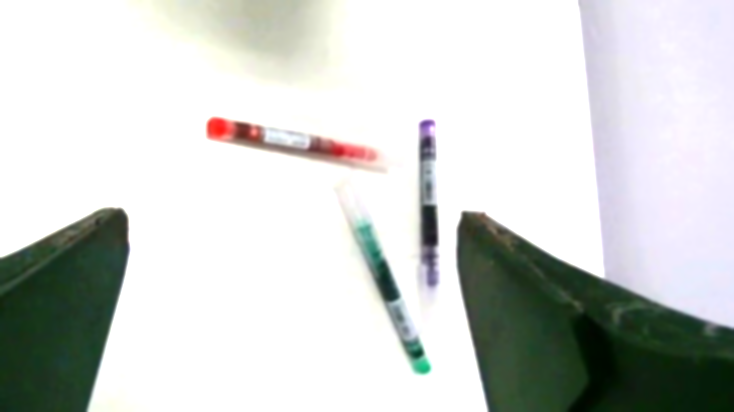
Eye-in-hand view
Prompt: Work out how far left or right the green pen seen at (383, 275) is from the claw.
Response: 1.9 in to the right

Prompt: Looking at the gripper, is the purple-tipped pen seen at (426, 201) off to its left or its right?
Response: right

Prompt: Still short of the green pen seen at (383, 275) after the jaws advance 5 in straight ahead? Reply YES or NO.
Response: NO

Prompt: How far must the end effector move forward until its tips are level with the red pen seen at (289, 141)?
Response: 4.6 in

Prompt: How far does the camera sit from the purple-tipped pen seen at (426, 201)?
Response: 15.6 in

